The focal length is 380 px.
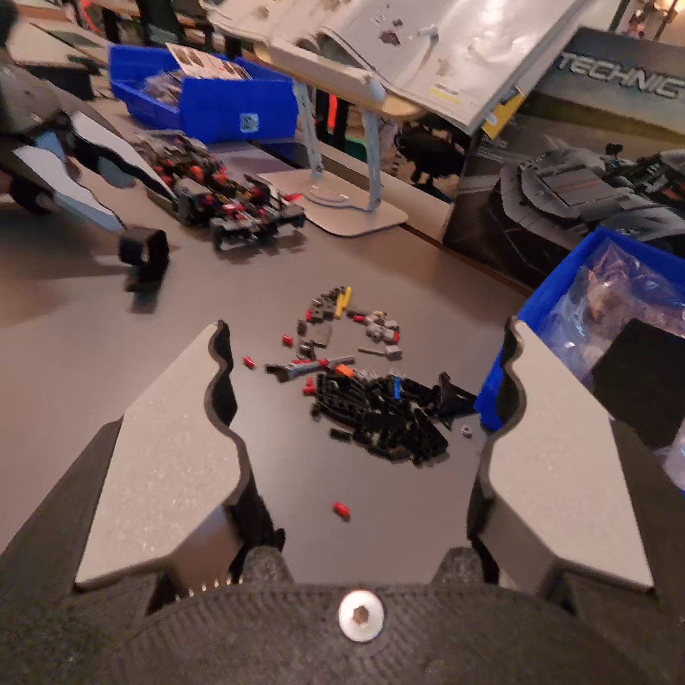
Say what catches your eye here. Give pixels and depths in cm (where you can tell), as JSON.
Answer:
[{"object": "strap", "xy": [145, 254], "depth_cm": 37.0}, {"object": "stand", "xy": [354, 212], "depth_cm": 58.5}, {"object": "chassis", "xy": [226, 198]}, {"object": "blue bin", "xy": [551, 301]}, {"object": "open instruction book", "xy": [403, 6], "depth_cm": 43.6}, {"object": "large set box", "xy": [649, 173], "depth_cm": 37.5}]

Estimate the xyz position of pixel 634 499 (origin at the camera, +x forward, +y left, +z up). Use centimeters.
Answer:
(6.5, -5.3, -2.9)

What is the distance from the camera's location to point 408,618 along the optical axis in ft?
0.157

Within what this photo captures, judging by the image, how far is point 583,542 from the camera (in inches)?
2.32

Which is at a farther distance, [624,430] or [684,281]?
[684,281]

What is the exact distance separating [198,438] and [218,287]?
0.333 m

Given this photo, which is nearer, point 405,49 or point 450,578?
point 450,578

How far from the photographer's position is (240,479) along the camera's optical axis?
72mm

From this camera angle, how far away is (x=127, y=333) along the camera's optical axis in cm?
32.5

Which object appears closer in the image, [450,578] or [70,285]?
[450,578]

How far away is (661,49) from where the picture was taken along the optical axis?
337 millimetres

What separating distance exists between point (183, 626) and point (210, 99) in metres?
0.798

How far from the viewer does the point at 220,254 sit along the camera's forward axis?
0.443 metres

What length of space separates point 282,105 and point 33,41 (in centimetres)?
92.2

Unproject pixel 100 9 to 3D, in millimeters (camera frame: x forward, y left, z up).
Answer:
(4331, 2539, 3503)

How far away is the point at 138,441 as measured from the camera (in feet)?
0.269

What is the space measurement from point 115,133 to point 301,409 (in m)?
0.342

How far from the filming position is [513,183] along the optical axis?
0.464 metres
